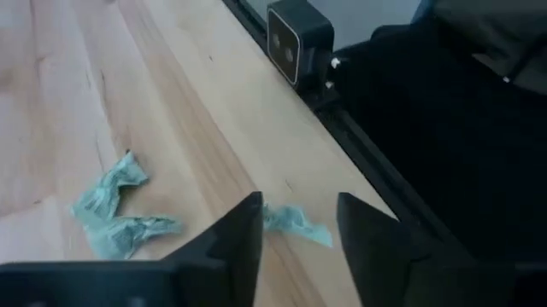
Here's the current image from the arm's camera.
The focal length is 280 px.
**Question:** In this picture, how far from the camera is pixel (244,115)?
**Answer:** Approximately 210 millimeters.

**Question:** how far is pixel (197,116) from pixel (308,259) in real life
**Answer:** Approximately 132 millimeters.

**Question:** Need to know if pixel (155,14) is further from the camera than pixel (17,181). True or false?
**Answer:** True.

